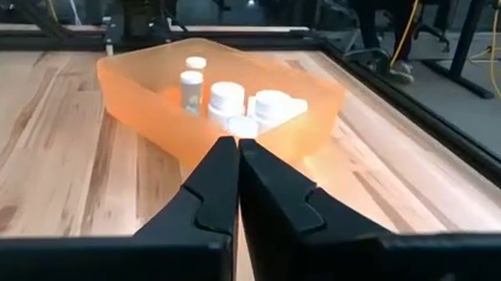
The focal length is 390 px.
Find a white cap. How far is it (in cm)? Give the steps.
Location: (242, 126)
Opposite edges: (226, 127), (257, 127)
Apparent size = 257 - 226 = 31 px
Real size ~ 3.1 cm
Depth = focal length * real size / apparent size = 390 * 3.1 / 31 = 39.0 cm
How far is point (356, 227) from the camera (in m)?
0.06
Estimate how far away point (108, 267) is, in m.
0.04
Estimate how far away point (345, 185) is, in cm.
40.1
